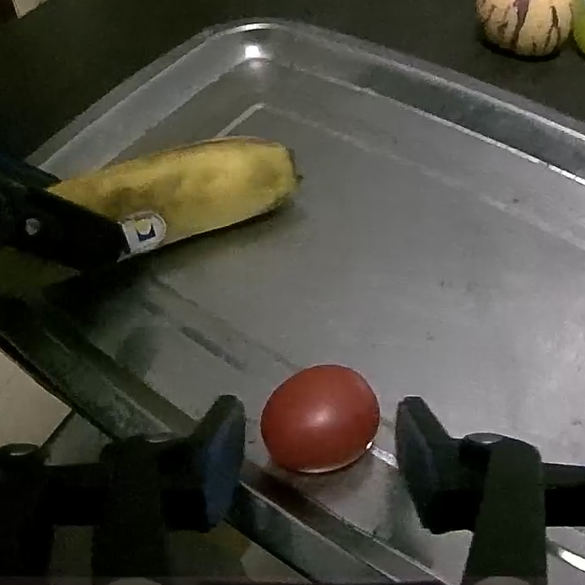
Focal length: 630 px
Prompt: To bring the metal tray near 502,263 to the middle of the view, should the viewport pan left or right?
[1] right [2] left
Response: [1] right

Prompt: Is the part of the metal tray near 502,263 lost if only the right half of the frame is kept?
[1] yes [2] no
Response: [2] no

